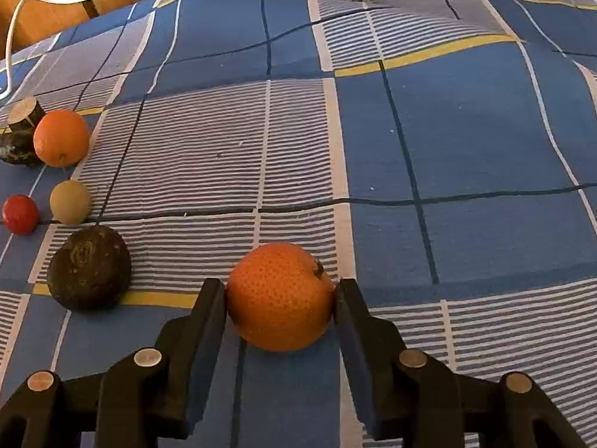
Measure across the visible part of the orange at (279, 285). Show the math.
Real span ≈ 3.7 cm
Edges: (279, 243), (279, 351)
Apparent span = 351 - 243 = 108 px
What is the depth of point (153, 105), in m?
0.249
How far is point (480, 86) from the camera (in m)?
0.191
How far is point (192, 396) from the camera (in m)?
0.069
